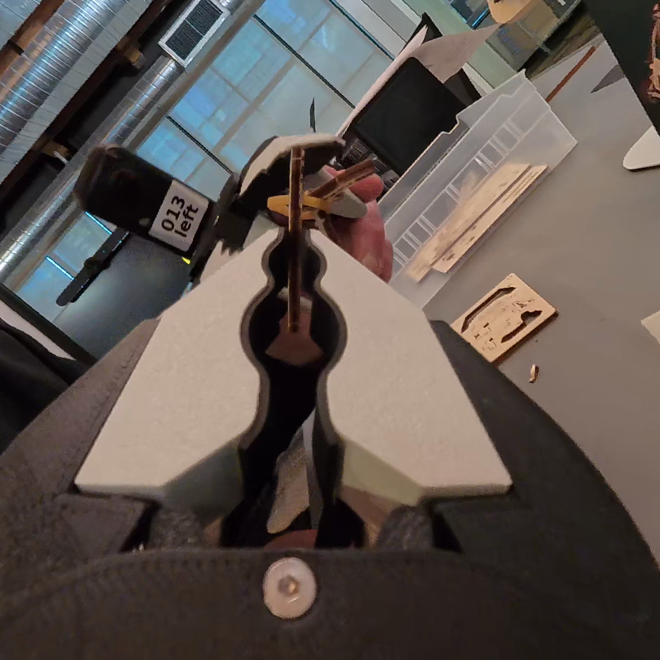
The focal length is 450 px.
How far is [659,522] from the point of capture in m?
0.190

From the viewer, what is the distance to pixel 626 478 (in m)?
0.211

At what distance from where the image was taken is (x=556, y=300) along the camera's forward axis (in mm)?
338

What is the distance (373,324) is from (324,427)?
28 mm

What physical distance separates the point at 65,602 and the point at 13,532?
15 millimetres

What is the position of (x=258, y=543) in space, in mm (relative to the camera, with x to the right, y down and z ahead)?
(-55, 152, 352)

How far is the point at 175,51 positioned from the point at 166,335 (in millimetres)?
4863

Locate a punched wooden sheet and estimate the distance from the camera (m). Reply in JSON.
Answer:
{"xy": [508, 314], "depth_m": 0.366}

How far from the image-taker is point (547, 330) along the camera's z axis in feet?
1.054

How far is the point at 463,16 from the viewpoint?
4.457 m

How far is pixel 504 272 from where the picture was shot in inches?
17.04

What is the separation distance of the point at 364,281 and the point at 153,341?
4.9cm

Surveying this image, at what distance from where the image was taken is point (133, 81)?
4.214m

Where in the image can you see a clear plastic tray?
(485, 180)

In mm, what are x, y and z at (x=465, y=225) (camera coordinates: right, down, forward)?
(157, -129, 534)

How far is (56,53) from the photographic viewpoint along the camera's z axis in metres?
2.676
